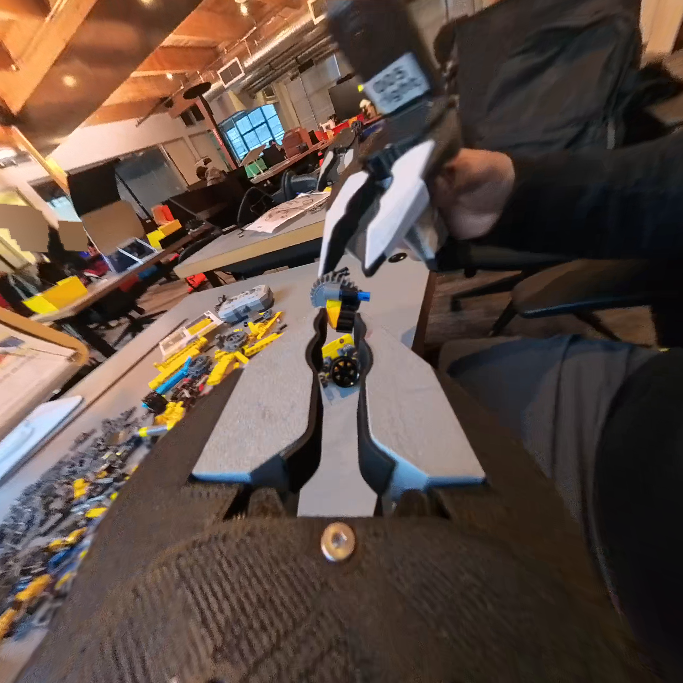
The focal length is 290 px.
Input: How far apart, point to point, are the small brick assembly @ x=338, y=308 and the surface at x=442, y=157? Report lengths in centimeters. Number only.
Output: 11.5
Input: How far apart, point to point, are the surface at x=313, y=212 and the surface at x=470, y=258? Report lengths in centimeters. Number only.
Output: 52.8
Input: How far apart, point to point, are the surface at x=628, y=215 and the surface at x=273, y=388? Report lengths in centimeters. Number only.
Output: 33.9
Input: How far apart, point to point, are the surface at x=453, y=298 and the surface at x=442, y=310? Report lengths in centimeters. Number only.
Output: 9.4
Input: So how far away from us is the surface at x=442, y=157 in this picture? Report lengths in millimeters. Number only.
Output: 171
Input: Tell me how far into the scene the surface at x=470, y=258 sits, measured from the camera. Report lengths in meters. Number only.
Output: 0.905
